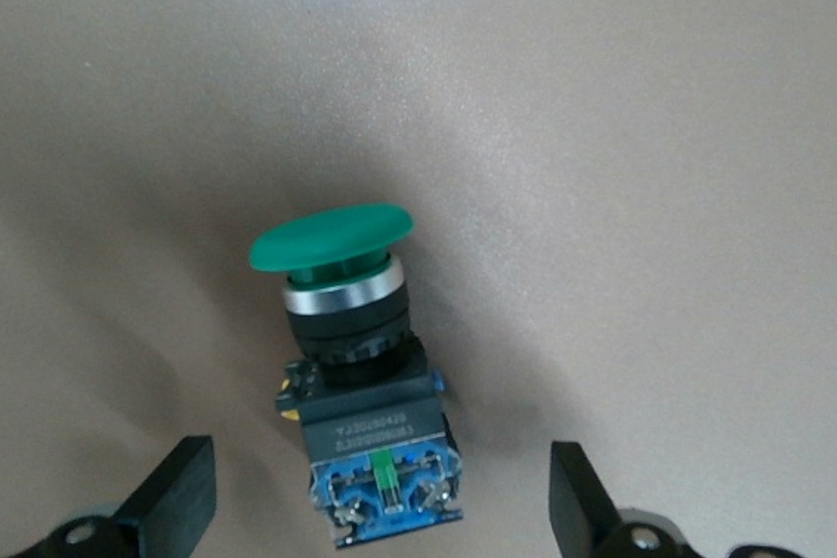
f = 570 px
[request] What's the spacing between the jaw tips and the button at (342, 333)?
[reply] Close to 2.1 inches.
